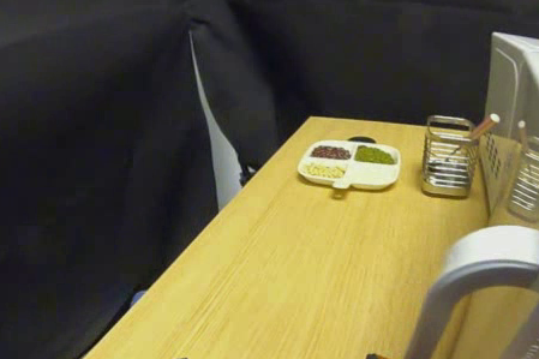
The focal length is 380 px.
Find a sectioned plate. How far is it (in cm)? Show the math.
Location: (366, 174)
Edge pixels: (298, 165), (400, 165)
Apparent size = 400 - 298 = 102 px
True size: about 18.2 cm
Distance from the camera = focal length * true size / apparent size = 380 * 18.2 / 102 = 67.8 cm
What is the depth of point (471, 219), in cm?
50.9
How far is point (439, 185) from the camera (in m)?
0.570
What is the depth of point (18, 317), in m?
0.688
